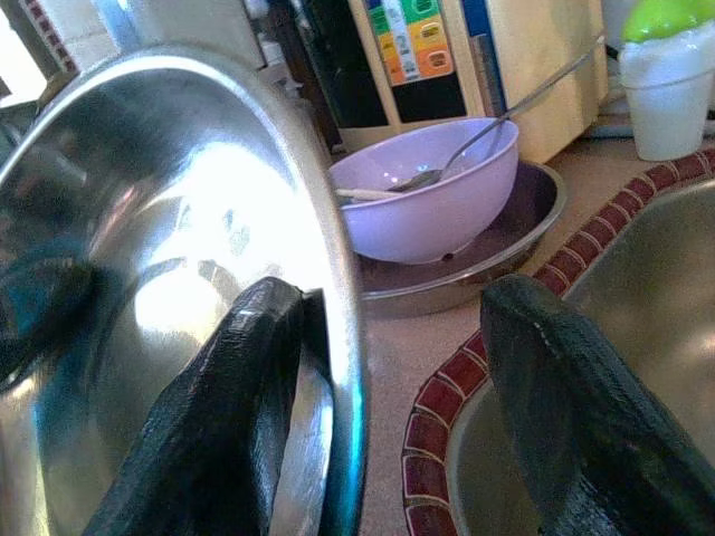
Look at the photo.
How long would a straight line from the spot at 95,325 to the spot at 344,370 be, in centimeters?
12.9 centimeters
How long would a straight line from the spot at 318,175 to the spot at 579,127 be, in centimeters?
32.2 centimeters
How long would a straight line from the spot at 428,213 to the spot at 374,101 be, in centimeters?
18.9 centimeters
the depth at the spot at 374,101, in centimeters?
38.7 centimeters
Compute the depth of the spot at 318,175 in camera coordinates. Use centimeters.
8.2 centimeters
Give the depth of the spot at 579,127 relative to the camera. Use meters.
0.338 meters
